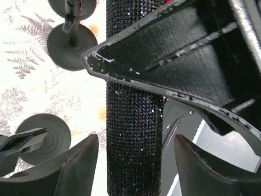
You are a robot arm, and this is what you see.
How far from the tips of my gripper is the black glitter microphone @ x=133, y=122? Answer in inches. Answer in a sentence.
The gap is 1.3 inches.

